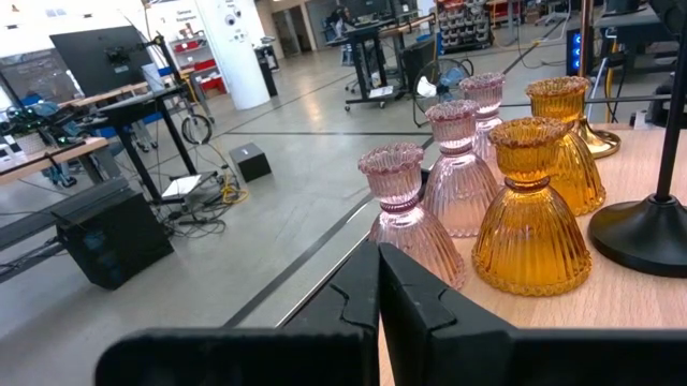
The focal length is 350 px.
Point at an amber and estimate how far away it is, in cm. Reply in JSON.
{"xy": [556, 94], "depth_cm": 24.1}
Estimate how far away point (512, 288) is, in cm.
21.8
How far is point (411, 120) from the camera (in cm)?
338.3
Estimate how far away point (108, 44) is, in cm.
255.7
